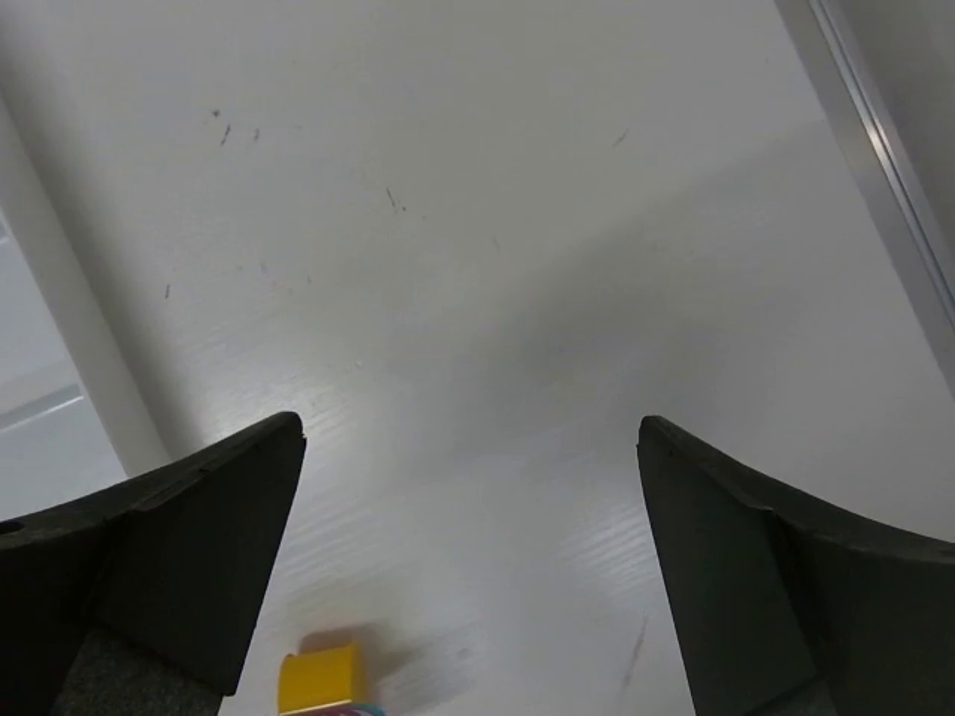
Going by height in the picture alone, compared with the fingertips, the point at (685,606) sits lower.
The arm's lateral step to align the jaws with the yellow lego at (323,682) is 6.7 cm to the left.
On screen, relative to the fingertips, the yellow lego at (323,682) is lower.
